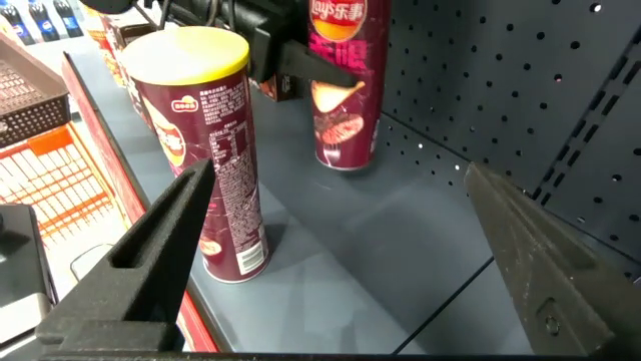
the surface at (627,20) z distance from camera (mm): 211
the surface at (298,205) depth value (mm): 392
the surface at (626,197) vs the surface at (587,289) depth delta (mm): 182
further back: the surface at (511,323) or the surface at (115,289): surface at (511,323)
